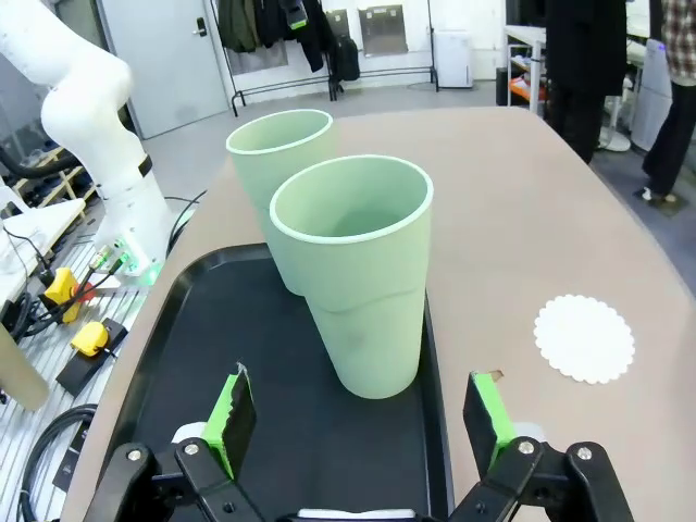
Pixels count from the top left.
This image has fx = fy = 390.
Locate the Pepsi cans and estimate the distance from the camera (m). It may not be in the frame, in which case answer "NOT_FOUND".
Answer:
NOT_FOUND
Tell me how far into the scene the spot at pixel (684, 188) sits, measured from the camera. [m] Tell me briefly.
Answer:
Measured from the camera, the spot at pixel (684, 188) is 1.87 meters away.
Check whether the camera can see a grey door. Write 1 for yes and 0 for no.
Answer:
1
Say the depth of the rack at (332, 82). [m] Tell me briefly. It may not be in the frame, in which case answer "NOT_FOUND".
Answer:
The rack at (332, 82) is at a depth of 3.47 meters.
